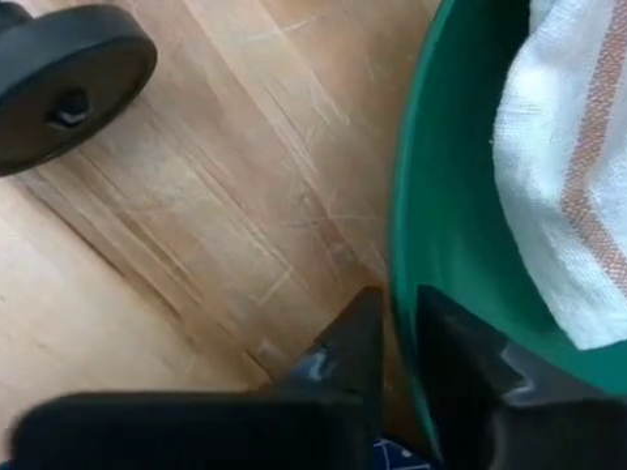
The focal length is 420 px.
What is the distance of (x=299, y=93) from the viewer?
123 mm

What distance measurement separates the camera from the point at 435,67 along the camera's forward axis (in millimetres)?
97

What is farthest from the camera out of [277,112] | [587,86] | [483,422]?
[277,112]

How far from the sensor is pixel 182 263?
113mm

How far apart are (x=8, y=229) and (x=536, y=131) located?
126 mm

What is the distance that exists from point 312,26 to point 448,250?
0.247ft

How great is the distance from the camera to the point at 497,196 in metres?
0.115

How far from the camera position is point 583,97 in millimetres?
94

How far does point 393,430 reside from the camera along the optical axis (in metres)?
0.124

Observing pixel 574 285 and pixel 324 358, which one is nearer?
pixel 324 358

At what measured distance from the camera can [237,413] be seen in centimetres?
3.5

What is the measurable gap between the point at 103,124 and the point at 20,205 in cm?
2.7

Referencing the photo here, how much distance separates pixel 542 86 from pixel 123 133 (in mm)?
103

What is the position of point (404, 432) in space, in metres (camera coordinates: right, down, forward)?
(0.027, 0.059, 0.124)

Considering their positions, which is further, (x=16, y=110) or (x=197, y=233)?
(x=197, y=233)

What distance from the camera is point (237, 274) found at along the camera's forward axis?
0.117 metres

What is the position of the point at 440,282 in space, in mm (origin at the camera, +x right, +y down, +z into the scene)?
(34, 13, 109)

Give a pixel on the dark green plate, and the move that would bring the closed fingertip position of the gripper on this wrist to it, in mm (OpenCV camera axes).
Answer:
(457,261), offset (19, -11, 5)
